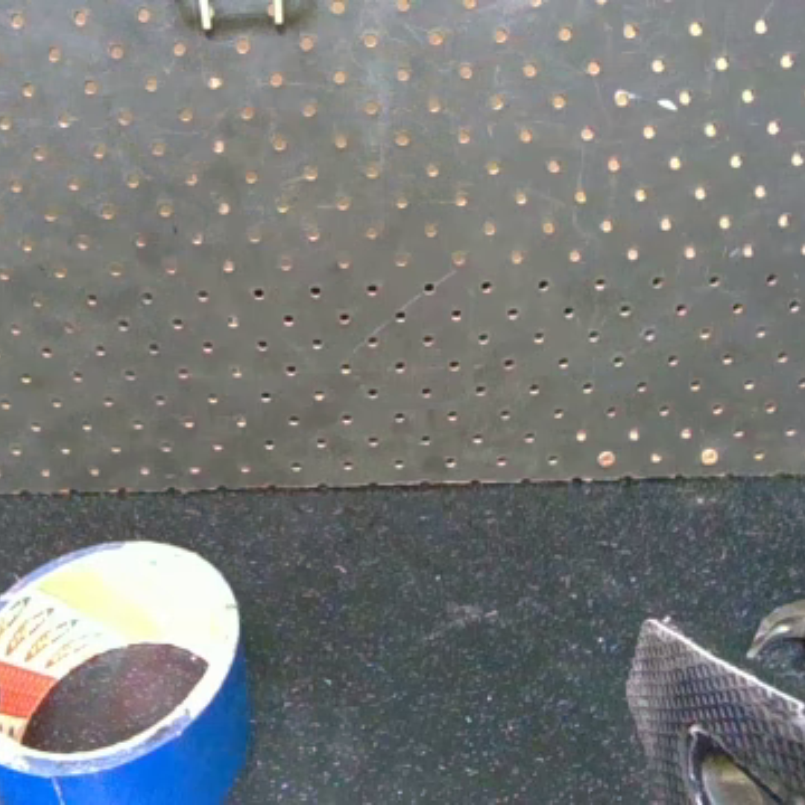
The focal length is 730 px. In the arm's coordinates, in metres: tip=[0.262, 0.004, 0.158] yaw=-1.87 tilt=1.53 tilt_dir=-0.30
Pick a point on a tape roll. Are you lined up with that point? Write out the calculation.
Tape roll: at (115, 669)
Where the gripper would land if lowered vertically: below the picture
Gap right in the picture ≈ -0.084 m
Gap up in the picture ≈ 0.120 m
Picture right, in the arm's axes = (cos(yaw), sin(yaw)) = (cos(-1.87), sin(-1.87)) = (-0.295, -0.956)
Picture up, in the arm's axes = (-sin(yaw), cos(yaw)) = (0.956, -0.295)
Move = gap right × picture right + gap up × picture up = -0.084 × (-0.295, -0.956) + 0.120 × (0.956, -0.295) = (0.139, 0.045) m
Goal = tip + move = (0.262, 0.004) + (0.139, 0.045) = (0.401, 0.049) m
Length of the move = √(0.139² + 0.045²) = 0.146 m
Lined up (within 0.02 m)? 0.146 ≥ 0.02, so no
